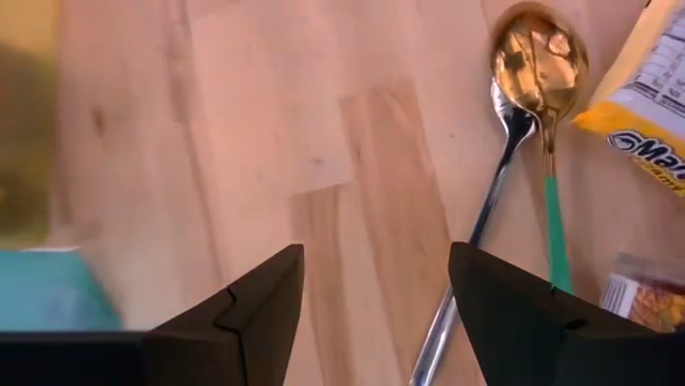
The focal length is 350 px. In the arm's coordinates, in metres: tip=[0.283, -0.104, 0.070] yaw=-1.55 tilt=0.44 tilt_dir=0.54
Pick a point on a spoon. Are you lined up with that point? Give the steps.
Spoon: pixel (519, 122)
Where the gripper would land: (399, 235)
Gap right in the image ≈ 0.060 m
Gap up in the image ≈ 0.057 m
Image right, in the arm's axes = (cos(yaw), sin(yaw)) = (cos(-1.55), sin(-1.55)) = (0.021, -1.000)
Image up, in the arm's axes = (-sin(yaw), cos(yaw)) = (1.000, 0.021)
Move = gap right × image right + gap up × image up = 0.060 × (0.021, -1.000) + 0.057 × (1.000, 0.021) = (0.058, -0.059) m
Goal = tip + move = (0.283, -0.104) + (0.058, -0.059) = (0.341, -0.163) m
Length of the move = √(0.058² + (-0.059)²) = 0.083 m
Lined up (within 0.02 m)? 0.083 ≥ 0.02, so no
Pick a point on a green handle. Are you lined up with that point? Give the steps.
Green handle: pixel (560, 273)
Where the gripper would land: (399, 235)
Gap right in the image ≈ 0.077 m
Gap up in the image ≈ -0.017 m
Image right, in the arm's axes = (cos(yaw), sin(yaw)) = (cos(-1.55), sin(-1.55)) = (0.021, -1.000)
Image up, in the arm's axes = (-sin(yaw), cos(yaw)) = (1.000, 0.021)
Move = gap right × image right + gap up × image up = 0.077 × (0.021, -1.000) + (-0.017) × (1.000, 0.021) = (-0.015, -0.077) m
Goal = tip + move = (0.283, -0.104) + (-0.015, -0.077) = (0.268, -0.181) m
Length of the move = √((-0.015)² + (-0.077)²) = 0.078 m
Lined up (within 0.02 m)? 0.078 ≥ 0.02, so no
